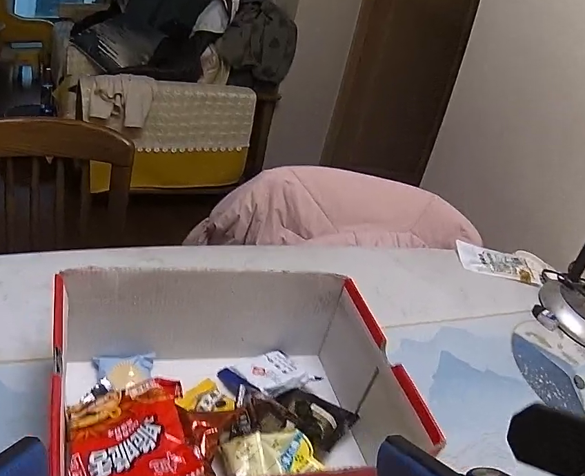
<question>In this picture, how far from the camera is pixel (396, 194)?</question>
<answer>Around 967 millimetres</answer>
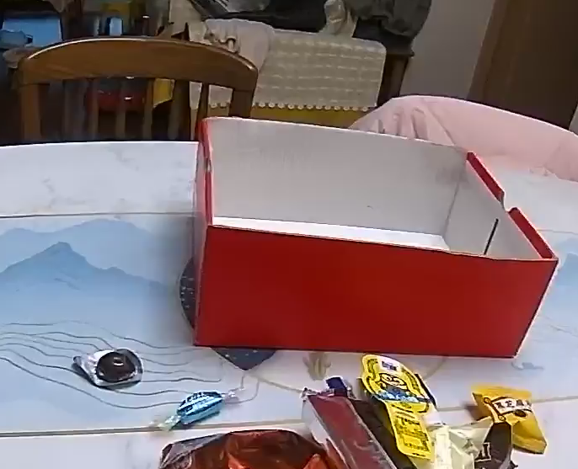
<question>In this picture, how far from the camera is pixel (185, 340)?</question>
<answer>Around 485 millimetres</answer>
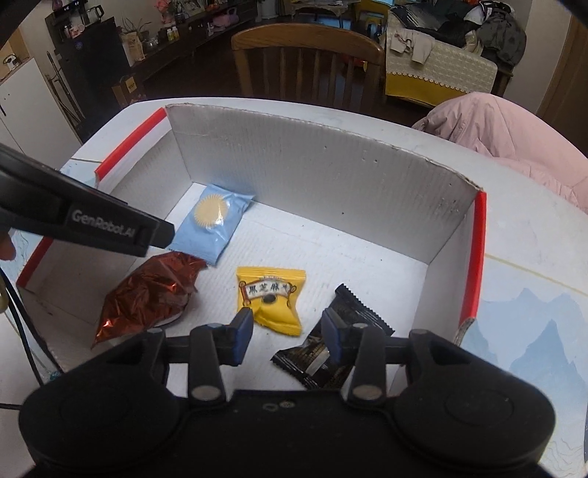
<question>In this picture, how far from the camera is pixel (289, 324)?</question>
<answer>Around 202 millimetres</answer>
